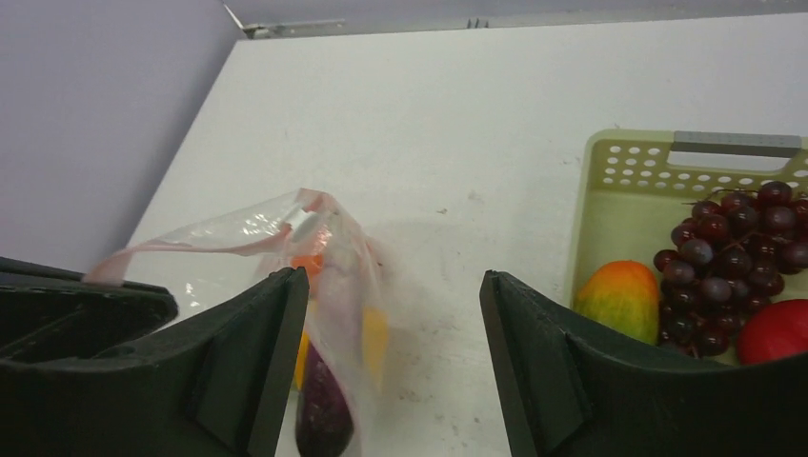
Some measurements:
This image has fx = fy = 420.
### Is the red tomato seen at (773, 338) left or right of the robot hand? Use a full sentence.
To center on the red tomato seen at (773, 338), the arm must translate right.

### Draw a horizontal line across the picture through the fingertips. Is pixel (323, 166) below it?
No.

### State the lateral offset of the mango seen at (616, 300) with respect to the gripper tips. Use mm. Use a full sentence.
To be in line with the mango seen at (616, 300), the fingertips should slide 170 millimeters to the right.

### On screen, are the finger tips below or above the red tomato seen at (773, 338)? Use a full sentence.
In the camera image, the finger tips are above the red tomato seen at (773, 338).

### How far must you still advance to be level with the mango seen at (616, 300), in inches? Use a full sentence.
Counting only the direction the gripper points, the mango seen at (616, 300) is ahead of the jaw tips by 3.1 inches.

